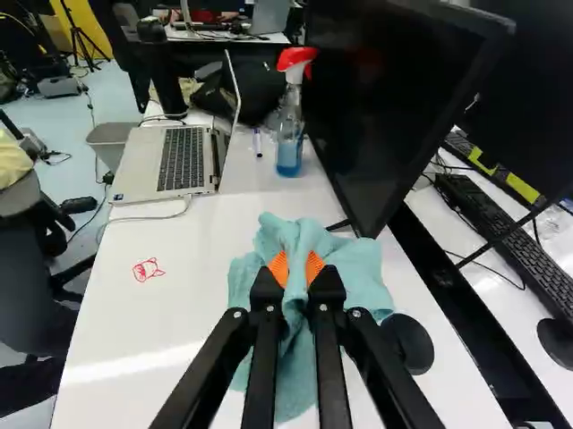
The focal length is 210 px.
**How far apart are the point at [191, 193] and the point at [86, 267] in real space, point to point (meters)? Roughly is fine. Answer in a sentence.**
The distance of the point at [191, 193] from the point at [86, 267] is about 1.01 m.

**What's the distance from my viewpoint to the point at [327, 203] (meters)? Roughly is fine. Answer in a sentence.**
The camera is separated from the point at [327, 203] by 0.53 m.

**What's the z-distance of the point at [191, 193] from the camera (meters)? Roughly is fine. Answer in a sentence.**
The z-distance from the camera to the point at [191, 193] is 0.49 m.

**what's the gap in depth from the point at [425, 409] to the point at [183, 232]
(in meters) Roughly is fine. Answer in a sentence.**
The depth of the point at [183, 232] minus the depth of the point at [425, 409] comes out to 0.36 m.

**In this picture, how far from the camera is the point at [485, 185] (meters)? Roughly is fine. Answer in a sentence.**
The camera is separated from the point at [485, 185] by 0.63 m.

